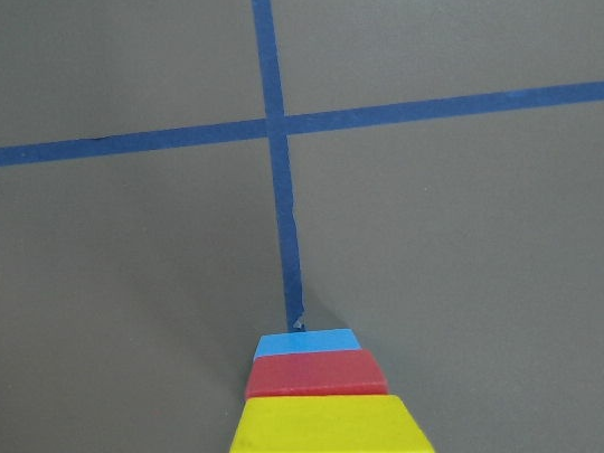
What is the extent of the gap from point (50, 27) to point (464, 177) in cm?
23.3

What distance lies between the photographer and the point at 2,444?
27.6 centimetres

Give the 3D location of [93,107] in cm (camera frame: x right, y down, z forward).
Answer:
(-11.1, -6.3, 27.5)

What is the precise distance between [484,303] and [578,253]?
0.182 feet

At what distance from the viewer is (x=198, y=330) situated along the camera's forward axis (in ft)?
0.904

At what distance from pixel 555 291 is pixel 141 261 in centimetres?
22.0

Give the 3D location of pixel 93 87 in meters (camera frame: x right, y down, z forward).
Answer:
(-0.111, -0.074, 0.275)

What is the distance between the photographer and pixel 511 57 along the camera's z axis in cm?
27.5

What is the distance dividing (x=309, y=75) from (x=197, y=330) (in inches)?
5.82

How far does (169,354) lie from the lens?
10.85 inches

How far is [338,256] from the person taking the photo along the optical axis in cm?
27.5

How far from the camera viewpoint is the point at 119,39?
275mm

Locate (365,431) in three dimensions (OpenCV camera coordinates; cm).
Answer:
(1.7, 5.7, 14.3)

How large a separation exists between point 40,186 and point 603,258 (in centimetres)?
30.0

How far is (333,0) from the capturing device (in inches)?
10.84

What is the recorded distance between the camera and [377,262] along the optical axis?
0.904 ft

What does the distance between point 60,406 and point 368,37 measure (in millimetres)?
257

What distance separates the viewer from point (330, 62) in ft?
0.903
